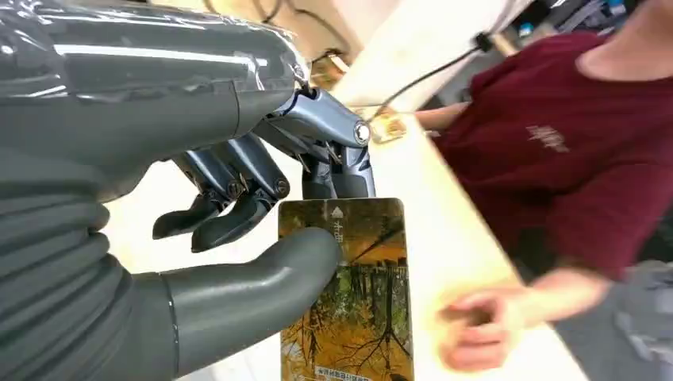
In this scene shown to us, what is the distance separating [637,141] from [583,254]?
6.93 inches

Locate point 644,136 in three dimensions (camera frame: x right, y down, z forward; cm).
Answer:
(42.6, -7.8, 47.1)

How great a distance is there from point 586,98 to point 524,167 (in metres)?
0.13

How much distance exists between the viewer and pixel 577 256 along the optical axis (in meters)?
0.47

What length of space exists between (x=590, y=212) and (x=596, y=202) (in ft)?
0.05

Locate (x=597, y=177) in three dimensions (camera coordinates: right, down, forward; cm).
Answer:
(38.1, -2.2, 49.7)

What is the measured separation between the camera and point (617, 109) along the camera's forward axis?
1.607ft

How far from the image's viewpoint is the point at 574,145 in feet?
1.71

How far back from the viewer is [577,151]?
1.703 feet

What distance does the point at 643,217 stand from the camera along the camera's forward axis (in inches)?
17.54

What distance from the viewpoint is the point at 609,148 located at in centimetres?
49.4

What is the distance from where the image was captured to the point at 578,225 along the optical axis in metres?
0.48

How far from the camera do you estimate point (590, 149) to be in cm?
50.8

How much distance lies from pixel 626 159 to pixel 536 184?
0.12 m

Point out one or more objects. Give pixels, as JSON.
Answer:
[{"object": "card", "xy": [346, 294]}]
